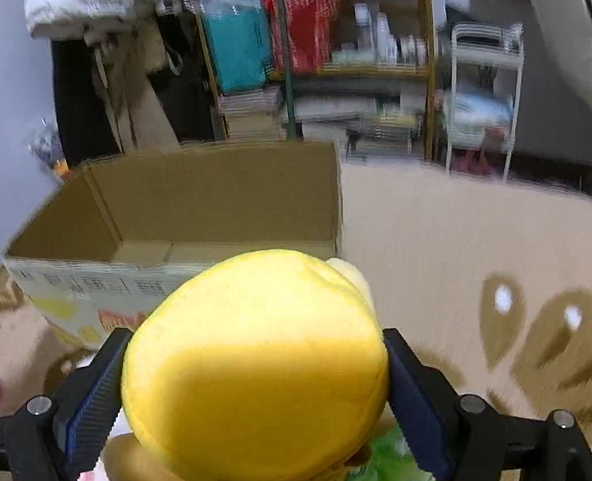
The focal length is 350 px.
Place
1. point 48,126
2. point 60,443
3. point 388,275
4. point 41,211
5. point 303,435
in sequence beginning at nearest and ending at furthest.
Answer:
1. point 60,443
2. point 303,435
3. point 41,211
4. point 388,275
5. point 48,126

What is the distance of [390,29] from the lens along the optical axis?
989 millimetres

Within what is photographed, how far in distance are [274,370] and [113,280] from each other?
13.7 cm

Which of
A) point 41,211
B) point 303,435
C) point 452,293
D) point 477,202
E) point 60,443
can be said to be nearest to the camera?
point 60,443

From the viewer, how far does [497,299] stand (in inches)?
10.77

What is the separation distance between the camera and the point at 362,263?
0.328m

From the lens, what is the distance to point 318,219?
31.9 centimetres

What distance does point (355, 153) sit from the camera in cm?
111.7

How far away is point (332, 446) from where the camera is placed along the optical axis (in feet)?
0.272

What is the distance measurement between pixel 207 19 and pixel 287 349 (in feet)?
3.350

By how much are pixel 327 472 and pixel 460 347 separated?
0.657 feet

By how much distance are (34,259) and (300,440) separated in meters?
0.261

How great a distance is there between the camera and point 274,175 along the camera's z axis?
0.293 meters

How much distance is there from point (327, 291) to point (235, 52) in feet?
3.251

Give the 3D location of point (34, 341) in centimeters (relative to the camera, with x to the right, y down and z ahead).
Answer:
(-25.9, 10.4, 27.2)

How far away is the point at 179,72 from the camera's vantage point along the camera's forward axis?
106.4cm

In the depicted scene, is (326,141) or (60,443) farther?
(326,141)

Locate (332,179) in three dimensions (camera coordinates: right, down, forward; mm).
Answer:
(31, -50, 287)

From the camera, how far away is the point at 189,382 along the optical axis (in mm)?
85

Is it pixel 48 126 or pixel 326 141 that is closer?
pixel 326 141

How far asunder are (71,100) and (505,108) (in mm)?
1264

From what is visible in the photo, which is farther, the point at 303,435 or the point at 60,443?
the point at 303,435

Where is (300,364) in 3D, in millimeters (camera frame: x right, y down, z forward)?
(2, 33, 90)
